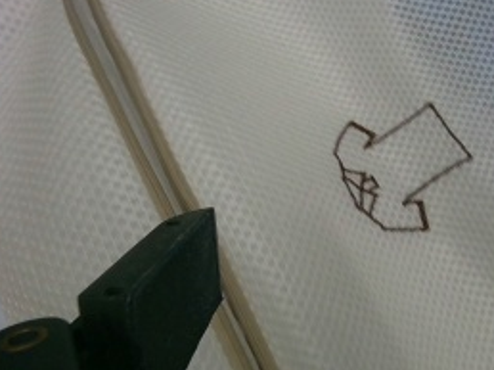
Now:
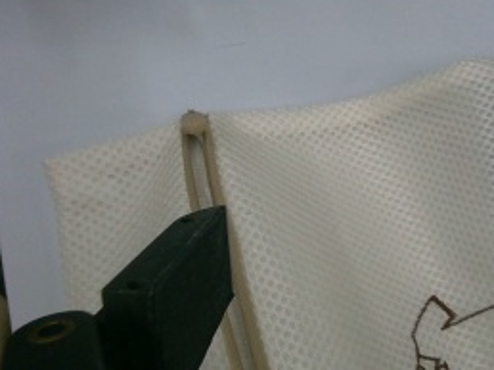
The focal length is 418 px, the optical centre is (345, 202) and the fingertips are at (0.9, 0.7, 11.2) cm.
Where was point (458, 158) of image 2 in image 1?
out of view
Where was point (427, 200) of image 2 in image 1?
[331, 36]
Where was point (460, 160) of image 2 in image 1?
out of view
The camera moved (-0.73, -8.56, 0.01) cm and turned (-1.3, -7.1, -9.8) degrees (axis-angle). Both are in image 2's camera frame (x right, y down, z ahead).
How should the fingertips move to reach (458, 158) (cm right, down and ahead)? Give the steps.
Match in image 1: out of view, so can't triangulate
Estimated depth ≈ 20.6 cm
Right of the camera = (x - centre x) · depth / focal length = (458 - 345) · 20.6 / 418 = 5.6 cm
Down from the camera = (y - centre y) · depth / focal length = (158 - 202) · 20.6 / 418 = -2.2 cm
From the fingertips = (right, down, depth) - fingertips = (5.6, -2.2, 20.6) - (0.9, 0.7, 11.2) = (4.7, -2.9, 9.4) cm
Would closing now pinch that exact spot? no
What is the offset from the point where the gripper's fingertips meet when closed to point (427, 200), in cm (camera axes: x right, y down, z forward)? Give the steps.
Match in image 1: (331, 36)
Lens distortion: small
With the camera's turn undone = (331, 36) rotated by (1.3, 7.1, 9.8) degrees = (413, 28)
Parallax in y = 28 - 200 = -172 px
Pixels from centre = 28 - 202 = -174 px
Depth = (focal length · move down - pixels from centre · move ahead) / parallax = (418 · (-8.56) - (-174) · 0.01) / (-172) = (-3578.08 - (-1.74)) / (-172) = -3576.34 / (-172) = 20.8 cm
Right of the camera = (x - centre x) · depth / focal length = (427 - 345) · 20.8 / 418 = 4.1 cm
Down from the camera = (y - centre y) · depth / focal length = (200 - 202) · 20.8 / 418 = -0.1 cm
From the fingertips = (right, down, depth) - fingertips = (4.1, -0.1, 20.8) - (0.9, 0.7, 11.2) = (3.2, -0.8, 9.6) cm
Would closing now pinch that exact spot? no
